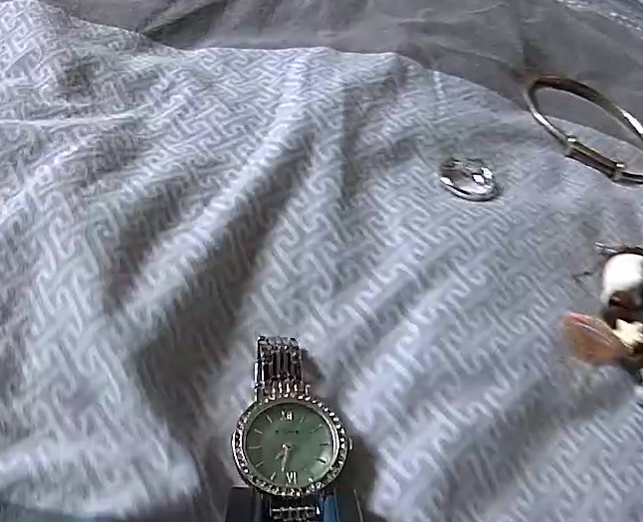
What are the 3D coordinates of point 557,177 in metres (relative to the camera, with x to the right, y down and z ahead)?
(0.085, -0.032, 0.209)

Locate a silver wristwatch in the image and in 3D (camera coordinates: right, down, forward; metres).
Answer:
(289, 449), at (-0.006, 0.037, 0.118)

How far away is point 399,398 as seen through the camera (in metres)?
0.14

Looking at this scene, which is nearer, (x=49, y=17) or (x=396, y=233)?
(x=396, y=233)

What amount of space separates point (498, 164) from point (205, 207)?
102mm

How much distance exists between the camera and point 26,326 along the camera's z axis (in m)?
0.12

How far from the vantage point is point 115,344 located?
0.12m

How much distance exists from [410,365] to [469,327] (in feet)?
0.07

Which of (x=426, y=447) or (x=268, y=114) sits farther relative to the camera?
(x=268, y=114)

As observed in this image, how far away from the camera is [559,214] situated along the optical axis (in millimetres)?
192

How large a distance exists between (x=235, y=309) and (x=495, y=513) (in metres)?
0.07

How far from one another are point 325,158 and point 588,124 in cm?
13.4

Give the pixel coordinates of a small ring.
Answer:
(467,177)

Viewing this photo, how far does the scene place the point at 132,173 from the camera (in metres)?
0.16

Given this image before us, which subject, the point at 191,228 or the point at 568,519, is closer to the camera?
the point at 568,519

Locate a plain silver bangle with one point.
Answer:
[593,129]

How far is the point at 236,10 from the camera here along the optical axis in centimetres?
24.3

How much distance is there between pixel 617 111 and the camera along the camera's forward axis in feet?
0.86

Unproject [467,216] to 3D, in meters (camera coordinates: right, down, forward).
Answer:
(0.043, -0.014, 0.178)

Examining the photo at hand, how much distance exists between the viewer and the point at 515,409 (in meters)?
0.14
